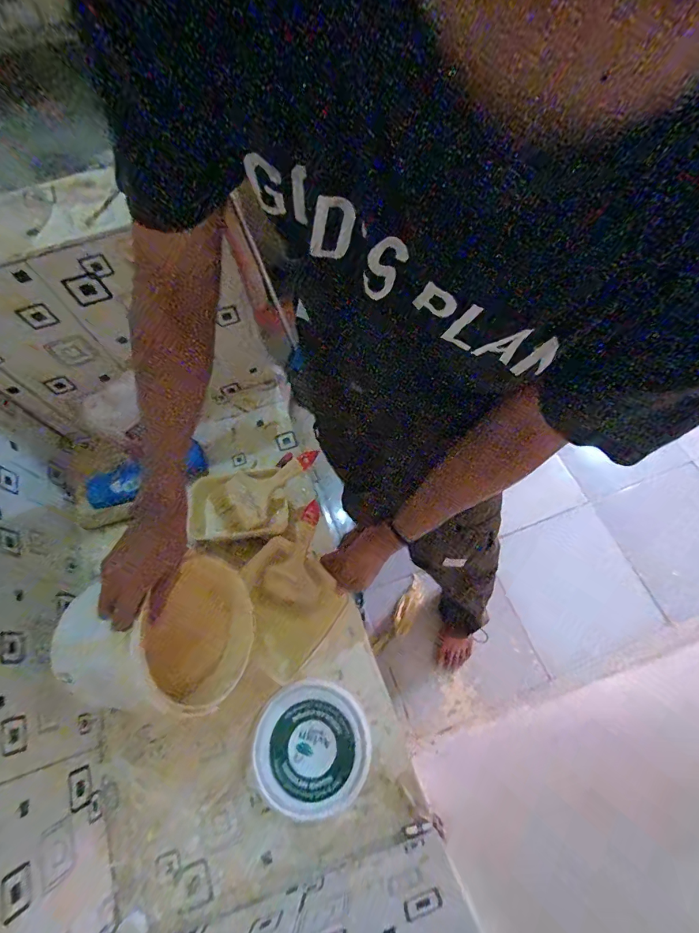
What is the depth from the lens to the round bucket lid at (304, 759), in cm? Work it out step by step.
Edge pixels: (309, 679), (309, 822)
True span across the view ~ 21.3 cm
Span in pixels = 822 - 679 = 143 px
Focal length ~ 400 px
Depth = focal length * true span / span in pixels = 400 * 21.3 / 143 = 59.6 cm
